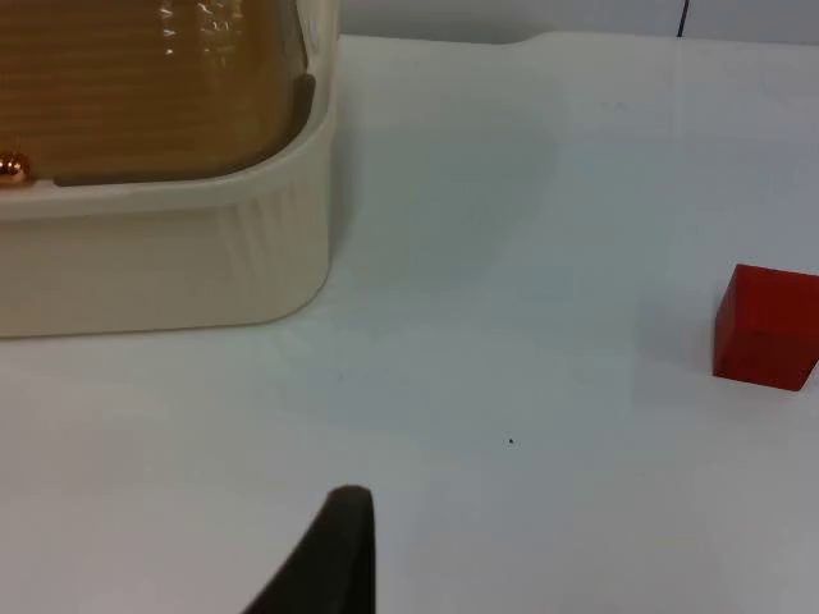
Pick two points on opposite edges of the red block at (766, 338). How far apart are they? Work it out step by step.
Actual span: about 6.7 cm
Edge pixels: (760, 383), (776, 269)
Span in pixels = sqrt((776 - 760)^2 + (383 - 269)^2) = 115 px
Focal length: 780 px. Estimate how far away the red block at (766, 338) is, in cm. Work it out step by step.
Distance from the camera = focal length * actual span / span in pixels = 780 * 6.7 / 115 = 45.4 cm
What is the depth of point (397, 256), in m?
0.54
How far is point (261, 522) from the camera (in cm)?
41.6
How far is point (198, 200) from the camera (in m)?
0.40
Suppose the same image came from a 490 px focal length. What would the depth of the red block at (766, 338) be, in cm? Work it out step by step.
Distance from the camera = focal length * actual span / span in pixels = 490 * 6.7 / 115 = 28.5 cm
